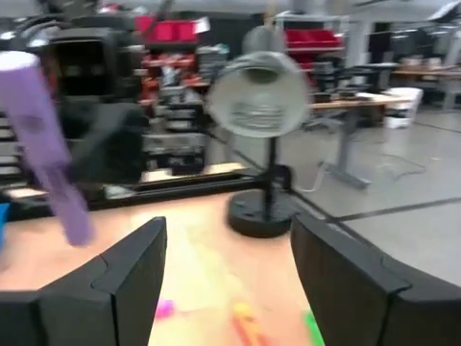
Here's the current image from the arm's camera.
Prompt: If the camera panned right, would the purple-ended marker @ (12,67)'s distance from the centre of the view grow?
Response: yes

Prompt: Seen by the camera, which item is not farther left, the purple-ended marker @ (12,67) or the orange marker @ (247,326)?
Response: the orange marker

